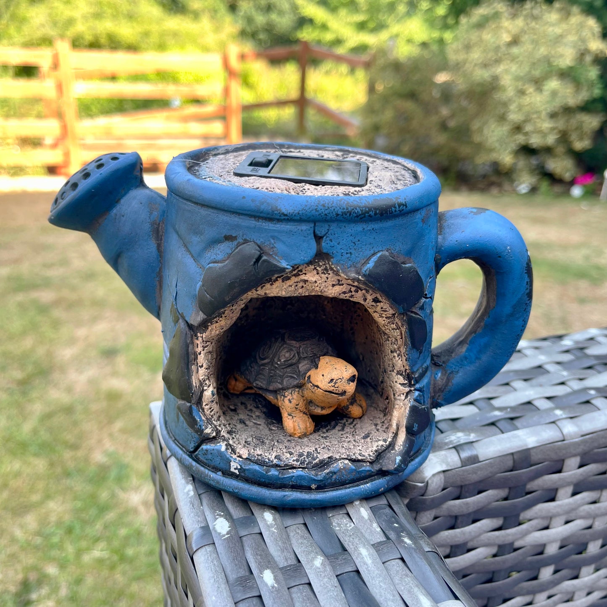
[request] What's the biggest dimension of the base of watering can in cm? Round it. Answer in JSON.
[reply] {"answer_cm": 10}
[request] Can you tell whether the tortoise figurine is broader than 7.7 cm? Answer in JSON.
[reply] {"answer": false}
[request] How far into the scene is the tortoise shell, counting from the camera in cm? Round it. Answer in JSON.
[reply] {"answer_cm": 38}
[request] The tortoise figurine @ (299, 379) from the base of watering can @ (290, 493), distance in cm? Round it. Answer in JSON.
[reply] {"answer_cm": 6}
